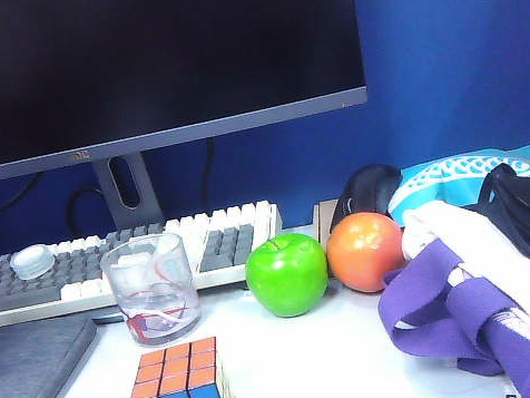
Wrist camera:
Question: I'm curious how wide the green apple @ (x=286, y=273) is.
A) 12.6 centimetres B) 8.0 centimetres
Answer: B)

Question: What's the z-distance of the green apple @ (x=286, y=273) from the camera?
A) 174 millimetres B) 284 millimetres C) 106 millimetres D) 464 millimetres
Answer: D)

